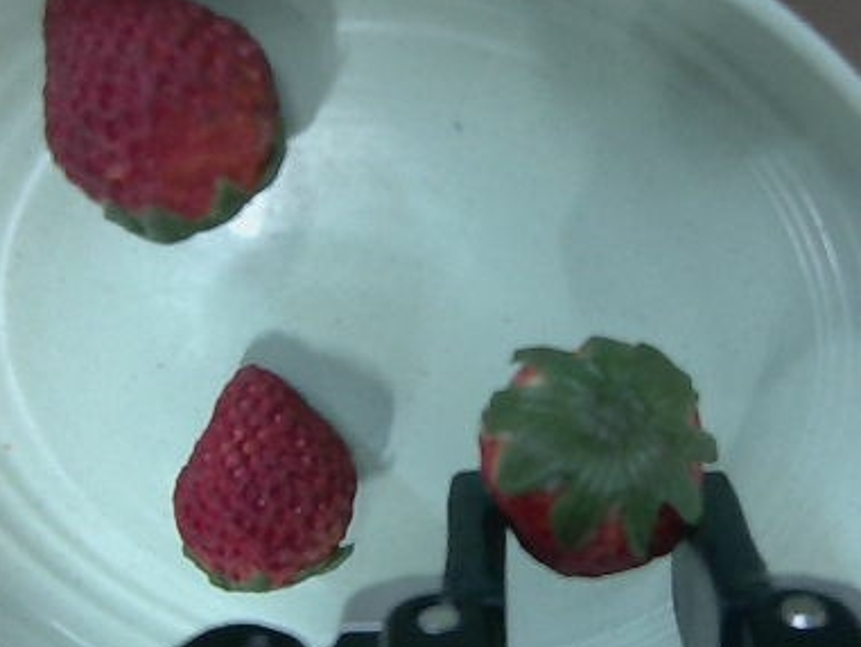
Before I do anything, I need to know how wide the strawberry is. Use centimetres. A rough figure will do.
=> The breadth of the strawberry is about 3 cm.
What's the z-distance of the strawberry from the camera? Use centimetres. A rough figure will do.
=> The camera is separated from the strawberry by 13 cm.
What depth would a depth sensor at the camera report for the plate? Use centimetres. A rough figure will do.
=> Seen from the camera, the plate lies at a depth of 16 cm.
